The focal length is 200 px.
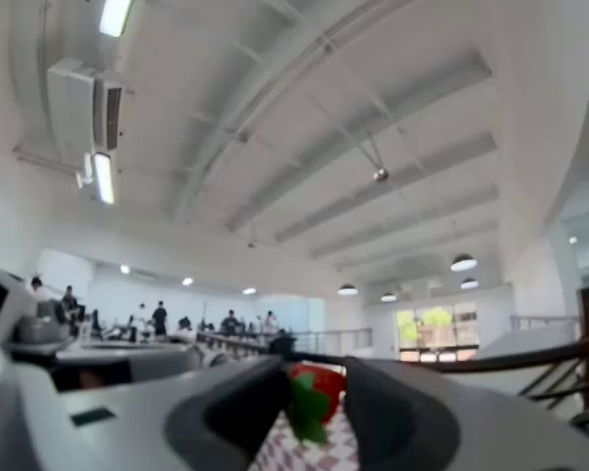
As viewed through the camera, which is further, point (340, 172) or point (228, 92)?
point (340, 172)

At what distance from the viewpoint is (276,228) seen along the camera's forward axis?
596.9 centimetres

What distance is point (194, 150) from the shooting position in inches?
118.55

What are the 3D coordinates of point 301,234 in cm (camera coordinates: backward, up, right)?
(-563.4, 4.2, 18.5)

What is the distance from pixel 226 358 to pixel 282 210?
3836 millimetres

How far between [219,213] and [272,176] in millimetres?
1889

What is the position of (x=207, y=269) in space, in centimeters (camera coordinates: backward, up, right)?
(-506.3, -87.3, -233.6)

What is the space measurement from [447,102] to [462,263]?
3.164 metres

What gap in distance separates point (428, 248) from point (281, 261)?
185.75 inches

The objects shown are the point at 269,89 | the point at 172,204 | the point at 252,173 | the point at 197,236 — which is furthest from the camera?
the point at 197,236

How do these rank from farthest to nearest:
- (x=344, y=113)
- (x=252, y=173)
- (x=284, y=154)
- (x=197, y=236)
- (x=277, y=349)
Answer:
(x=197, y=236)
(x=252, y=173)
(x=284, y=154)
(x=344, y=113)
(x=277, y=349)

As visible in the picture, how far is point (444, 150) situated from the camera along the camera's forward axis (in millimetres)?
2842

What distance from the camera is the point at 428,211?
14.550 feet

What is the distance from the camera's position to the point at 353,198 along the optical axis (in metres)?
4.412

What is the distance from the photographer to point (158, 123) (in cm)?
246.9

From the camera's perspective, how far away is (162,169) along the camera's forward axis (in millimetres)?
3321

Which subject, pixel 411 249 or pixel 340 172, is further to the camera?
pixel 411 249

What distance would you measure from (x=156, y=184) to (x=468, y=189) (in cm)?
665.2

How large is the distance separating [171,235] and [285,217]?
301.0 centimetres

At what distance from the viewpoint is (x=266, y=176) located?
3.779 meters

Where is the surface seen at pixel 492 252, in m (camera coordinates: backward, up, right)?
(-4.923, -0.361, 6.761)

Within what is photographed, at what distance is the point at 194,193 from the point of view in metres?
3.634

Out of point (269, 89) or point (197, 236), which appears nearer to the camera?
point (269, 89)
